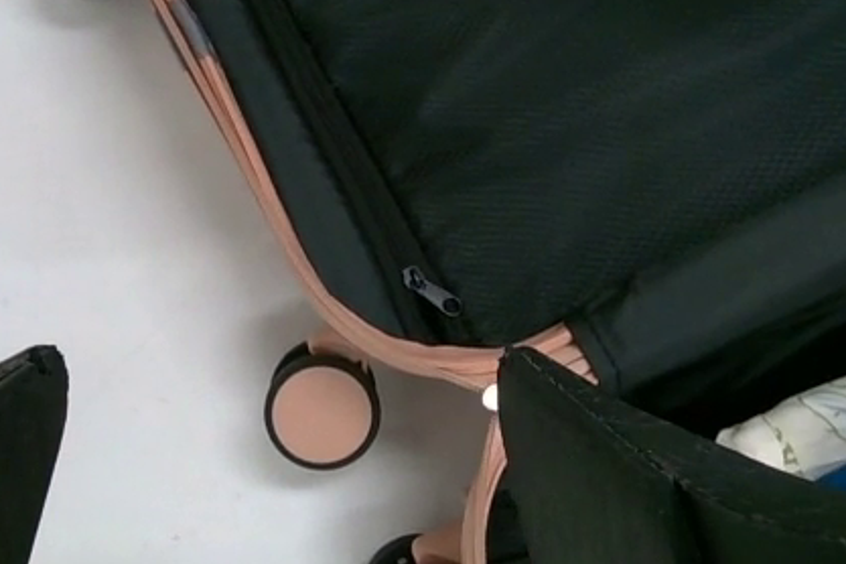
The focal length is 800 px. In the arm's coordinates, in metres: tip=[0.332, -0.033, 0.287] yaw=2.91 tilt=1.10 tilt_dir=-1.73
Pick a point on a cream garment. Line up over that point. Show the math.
Cream garment: pixel (840, 420)
Where the gripper would land: (361, 405)
Offset right in the image: about 0.192 m
Offset up in the image: about -0.008 m
Image right, in the arm's axes = (cos(yaw), sin(yaw)) = (cos(2.91), sin(2.91)) = (-0.973, 0.230)
Image up, in the arm's axes = (-sin(yaw), cos(yaw)) = (-0.230, -0.973)
Move = offset right * image right + offset up * image up = 0.192 * (-0.973, 0.230) + (-0.008) * (-0.230, -0.973) = (-0.185, 0.052) m
Goal = tip + move = (0.332, -0.033) + (-0.185, 0.052) = (0.147, 0.019) m
Distance to move = sqrt((-0.185)^2 + 0.052^2) = 0.192 m
Already lined up (within 0.02 m)? 0.192 >= 0.02, so no
